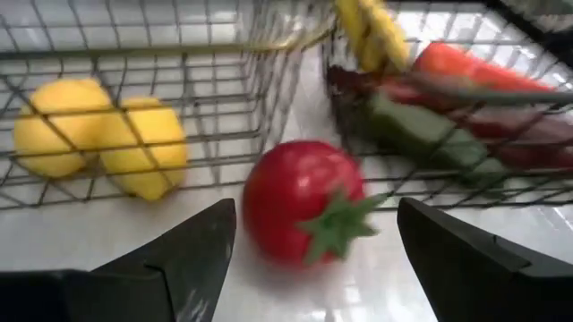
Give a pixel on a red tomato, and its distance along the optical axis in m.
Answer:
[300, 201], 0.136 m

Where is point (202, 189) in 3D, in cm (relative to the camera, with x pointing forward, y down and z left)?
(20.9, 1.8, 6.2)

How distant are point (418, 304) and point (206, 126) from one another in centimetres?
20.2

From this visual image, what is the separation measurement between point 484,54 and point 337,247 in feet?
1.16

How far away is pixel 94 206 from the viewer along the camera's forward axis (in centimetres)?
19.5

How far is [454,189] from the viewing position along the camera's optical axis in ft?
0.73

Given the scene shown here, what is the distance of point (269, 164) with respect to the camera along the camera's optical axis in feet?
0.48

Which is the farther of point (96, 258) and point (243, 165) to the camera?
point (243, 165)

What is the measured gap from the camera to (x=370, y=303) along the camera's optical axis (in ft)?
0.55

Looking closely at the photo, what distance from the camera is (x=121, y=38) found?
332 mm

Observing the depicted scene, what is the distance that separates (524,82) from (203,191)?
0.971 ft

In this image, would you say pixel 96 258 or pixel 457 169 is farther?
pixel 457 169

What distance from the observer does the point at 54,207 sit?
193 mm

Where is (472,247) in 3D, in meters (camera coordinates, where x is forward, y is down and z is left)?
(0.068, 0.020, -0.043)

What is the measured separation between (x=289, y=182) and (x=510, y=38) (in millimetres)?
428

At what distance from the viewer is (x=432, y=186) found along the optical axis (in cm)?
22.2

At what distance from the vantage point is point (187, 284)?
0.07m

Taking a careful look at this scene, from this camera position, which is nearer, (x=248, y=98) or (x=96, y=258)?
(x=96, y=258)
